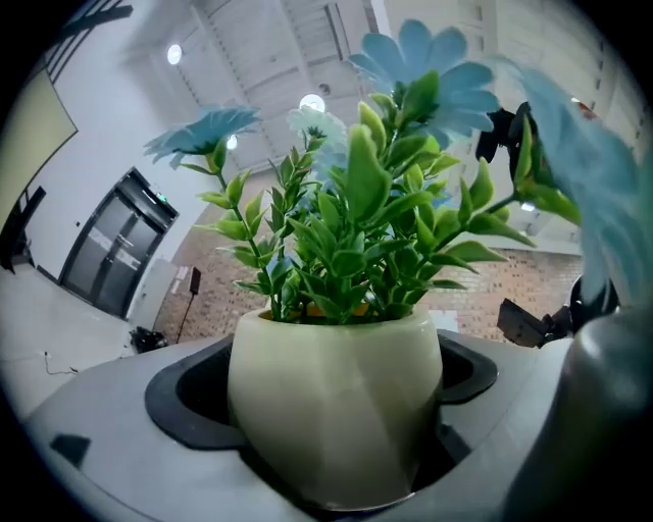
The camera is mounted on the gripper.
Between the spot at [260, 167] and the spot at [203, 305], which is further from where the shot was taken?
the spot at [260, 167]

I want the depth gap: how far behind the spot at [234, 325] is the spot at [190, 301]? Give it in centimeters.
38 cm

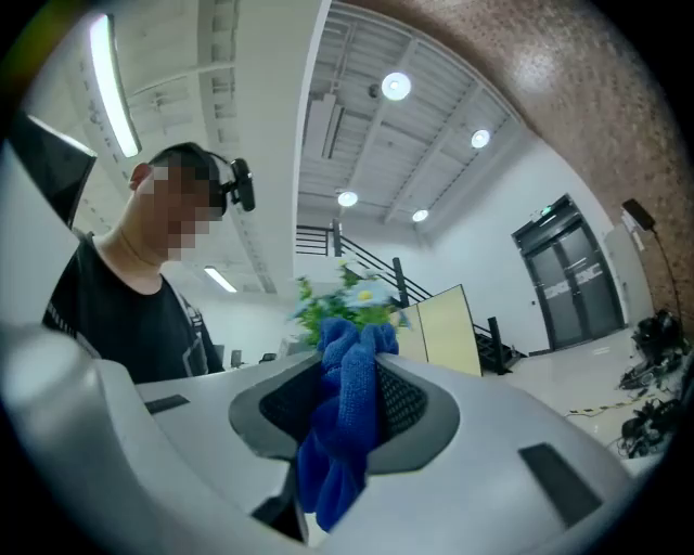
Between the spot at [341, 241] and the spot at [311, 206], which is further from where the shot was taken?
the spot at [311, 206]

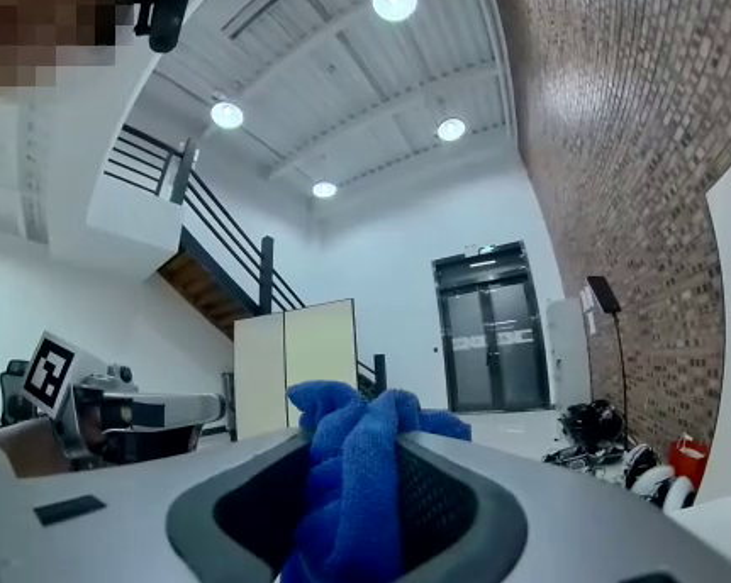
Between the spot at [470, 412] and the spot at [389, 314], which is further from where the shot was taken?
the spot at [389, 314]

